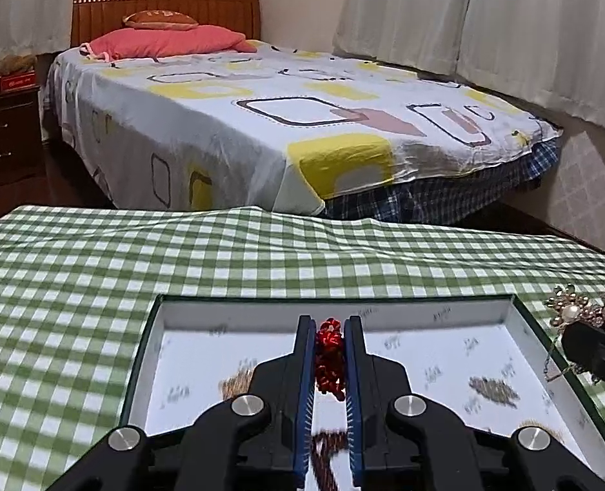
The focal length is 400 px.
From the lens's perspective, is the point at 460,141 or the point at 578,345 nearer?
the point at 578,345

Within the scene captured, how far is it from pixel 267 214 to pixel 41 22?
207.5cm

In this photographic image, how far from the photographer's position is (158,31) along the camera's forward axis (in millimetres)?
1786

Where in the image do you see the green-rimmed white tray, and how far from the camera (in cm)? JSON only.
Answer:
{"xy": [466, 312], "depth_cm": 34.6}

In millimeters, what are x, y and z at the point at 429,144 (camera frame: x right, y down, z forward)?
(257, -206, 759)

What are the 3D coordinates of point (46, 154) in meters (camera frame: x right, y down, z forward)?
(-1.526, -0.518, 1.956)

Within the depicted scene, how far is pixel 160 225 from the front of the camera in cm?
46.5

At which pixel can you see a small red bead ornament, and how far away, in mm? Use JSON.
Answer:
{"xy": [329, 360], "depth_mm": 112}

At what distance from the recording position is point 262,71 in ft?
4.35

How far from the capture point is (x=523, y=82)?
53.89 inches

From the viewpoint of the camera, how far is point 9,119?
1.49 meters

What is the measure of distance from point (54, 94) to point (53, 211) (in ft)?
5.44

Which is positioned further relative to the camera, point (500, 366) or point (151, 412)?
point (500, 366)

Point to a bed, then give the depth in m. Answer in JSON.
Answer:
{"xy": [279, 118], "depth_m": 0.685}

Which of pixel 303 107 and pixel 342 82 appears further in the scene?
pixel 342 82

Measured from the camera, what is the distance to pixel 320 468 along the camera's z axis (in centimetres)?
22.0

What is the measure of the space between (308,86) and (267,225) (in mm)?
706

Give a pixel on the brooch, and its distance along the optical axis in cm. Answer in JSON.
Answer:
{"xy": [589, 315], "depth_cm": 14.3}

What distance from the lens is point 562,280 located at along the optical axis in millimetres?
429

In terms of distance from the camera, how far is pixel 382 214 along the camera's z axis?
2.256ft

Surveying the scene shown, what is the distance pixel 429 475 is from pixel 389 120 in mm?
835
